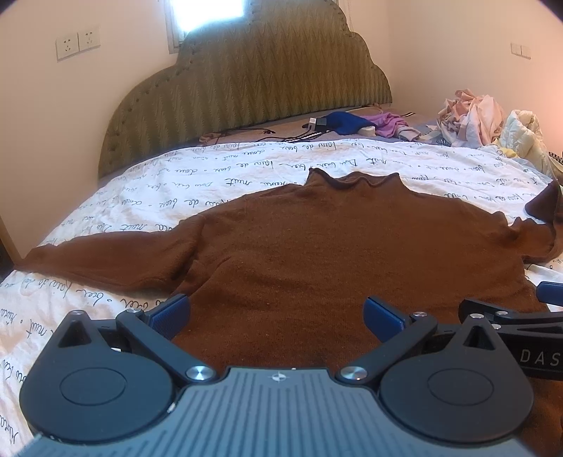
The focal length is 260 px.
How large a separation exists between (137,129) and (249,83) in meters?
0.539

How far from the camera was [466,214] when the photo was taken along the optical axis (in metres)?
0.333

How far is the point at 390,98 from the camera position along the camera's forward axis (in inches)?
73.89

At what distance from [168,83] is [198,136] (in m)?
0.259

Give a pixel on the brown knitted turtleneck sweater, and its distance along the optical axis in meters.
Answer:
(317, 253), 0.293 meters

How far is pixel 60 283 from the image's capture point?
0.246 m

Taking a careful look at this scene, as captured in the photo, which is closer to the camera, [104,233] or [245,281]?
[245,281]

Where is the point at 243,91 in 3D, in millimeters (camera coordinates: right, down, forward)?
(-148, -640, 1034)

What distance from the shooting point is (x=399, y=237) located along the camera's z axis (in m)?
0.304

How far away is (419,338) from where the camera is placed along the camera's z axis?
0.242 ft

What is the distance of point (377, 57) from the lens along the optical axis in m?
1.631

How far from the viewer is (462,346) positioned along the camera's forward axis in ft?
0.203

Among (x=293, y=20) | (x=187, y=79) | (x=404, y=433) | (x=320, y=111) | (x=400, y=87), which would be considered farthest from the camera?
(x=400, y=87)

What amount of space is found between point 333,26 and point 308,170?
1410 mm

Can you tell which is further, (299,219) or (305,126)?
(305,126)

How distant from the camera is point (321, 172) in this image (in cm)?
42.7

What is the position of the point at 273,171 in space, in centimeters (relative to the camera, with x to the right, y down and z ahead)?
(-0.6, -12.3, 48.7)

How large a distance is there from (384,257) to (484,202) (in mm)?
285
